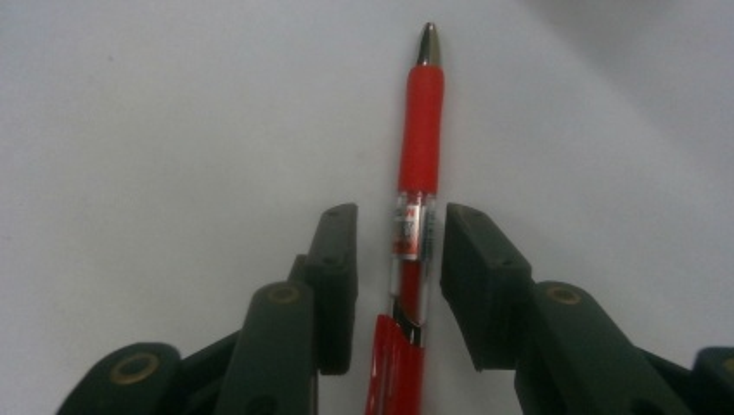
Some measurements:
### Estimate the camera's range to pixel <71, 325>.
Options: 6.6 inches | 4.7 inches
4.7 inches

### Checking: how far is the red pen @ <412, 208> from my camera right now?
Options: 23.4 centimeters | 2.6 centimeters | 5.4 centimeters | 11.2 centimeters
11.2 centimeters

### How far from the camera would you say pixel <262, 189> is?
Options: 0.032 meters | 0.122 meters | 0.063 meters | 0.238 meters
0.122 meters

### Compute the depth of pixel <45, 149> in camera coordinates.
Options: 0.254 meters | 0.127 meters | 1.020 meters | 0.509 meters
0.127 meters

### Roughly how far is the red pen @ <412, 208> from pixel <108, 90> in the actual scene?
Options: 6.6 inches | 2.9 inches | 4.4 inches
4.4 inches

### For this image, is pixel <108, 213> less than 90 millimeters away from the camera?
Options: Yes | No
No

